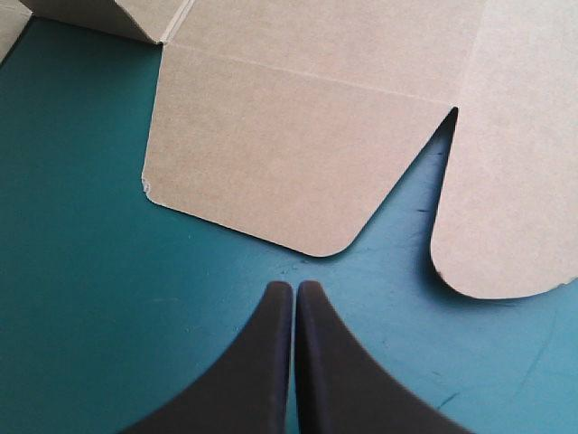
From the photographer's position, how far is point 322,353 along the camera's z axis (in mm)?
83

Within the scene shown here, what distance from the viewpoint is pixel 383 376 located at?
0.076 meters

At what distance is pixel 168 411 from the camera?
0.064 metres

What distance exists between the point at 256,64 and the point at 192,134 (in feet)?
0.186

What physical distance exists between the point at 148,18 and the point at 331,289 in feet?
0.625

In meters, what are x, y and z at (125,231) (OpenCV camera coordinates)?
(-0.086, 0.019, 0.237)

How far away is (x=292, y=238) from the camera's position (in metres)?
0.225

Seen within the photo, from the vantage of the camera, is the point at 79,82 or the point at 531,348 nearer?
the point at 531,348

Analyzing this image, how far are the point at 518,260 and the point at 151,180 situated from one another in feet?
0.620

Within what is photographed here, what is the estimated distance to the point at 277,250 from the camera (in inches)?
8.90

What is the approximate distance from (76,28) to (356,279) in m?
0.237

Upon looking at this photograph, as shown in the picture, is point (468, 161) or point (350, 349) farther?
point (468, 161)

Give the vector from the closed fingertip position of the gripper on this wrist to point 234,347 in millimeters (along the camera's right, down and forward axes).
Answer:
(-12, -3, -37)

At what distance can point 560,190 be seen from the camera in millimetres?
217

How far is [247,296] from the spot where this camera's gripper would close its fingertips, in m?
0.101

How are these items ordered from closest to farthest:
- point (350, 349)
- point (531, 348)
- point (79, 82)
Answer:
point (350, 349), point (531, 348), point (79, 82)

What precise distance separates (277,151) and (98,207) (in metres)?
0.102

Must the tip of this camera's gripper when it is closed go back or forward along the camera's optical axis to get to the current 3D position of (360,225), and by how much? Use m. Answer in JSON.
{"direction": "forward", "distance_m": 0.101}

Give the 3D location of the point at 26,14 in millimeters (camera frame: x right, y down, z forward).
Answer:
(-173, -120, 298)

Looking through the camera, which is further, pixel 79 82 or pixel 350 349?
pixel 79 82

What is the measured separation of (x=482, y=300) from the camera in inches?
8.17

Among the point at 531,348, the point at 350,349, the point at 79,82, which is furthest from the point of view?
the point at 79,82

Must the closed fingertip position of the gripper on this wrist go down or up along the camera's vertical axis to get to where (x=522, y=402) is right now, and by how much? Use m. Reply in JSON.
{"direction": "down", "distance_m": 0.056}

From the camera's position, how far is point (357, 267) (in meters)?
0.219

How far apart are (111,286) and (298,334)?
6.21 inches

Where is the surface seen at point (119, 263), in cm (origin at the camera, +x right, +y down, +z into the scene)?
(-8.7, 3.5, 23.1)

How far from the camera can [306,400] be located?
0.083 m
